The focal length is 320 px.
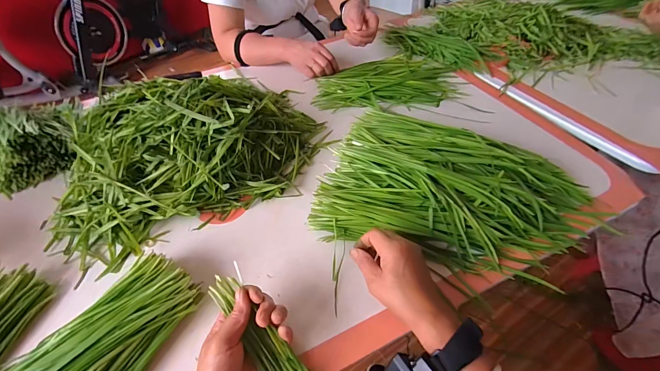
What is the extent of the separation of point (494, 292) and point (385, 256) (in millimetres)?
1014

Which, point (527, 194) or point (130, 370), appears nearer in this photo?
point (130, 370)

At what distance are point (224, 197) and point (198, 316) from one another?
0.610ft

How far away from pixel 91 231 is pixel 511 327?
116.1cm

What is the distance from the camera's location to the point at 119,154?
19.96 inches

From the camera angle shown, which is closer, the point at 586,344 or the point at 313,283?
the point at 313,283

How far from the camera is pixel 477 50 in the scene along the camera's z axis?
0.803 meters

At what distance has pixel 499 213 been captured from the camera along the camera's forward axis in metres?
0.448

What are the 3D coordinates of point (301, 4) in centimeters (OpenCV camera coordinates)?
(-9.0, -56.7, 101.5)

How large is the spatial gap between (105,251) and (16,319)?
0.385ft

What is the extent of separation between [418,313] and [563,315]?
108.2 centimetres

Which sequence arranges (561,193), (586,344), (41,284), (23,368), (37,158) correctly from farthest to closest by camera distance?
(586,344)
(37,158)
(561,193)
(41,284)
(23,368)

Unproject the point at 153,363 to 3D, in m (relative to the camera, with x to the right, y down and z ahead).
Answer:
(-0.199, 0.200, 0.363)

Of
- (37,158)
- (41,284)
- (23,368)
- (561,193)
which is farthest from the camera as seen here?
(37,158)

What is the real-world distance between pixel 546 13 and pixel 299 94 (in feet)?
2.215

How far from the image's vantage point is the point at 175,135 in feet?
1.642

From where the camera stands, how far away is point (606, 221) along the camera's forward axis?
0.473 metres

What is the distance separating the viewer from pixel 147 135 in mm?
505

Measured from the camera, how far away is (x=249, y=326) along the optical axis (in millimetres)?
350

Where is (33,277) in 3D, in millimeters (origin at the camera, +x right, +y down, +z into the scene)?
(-397, 123, 431)

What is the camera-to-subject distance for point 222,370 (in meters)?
0.306

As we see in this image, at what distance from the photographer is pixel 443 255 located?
434 millimetres
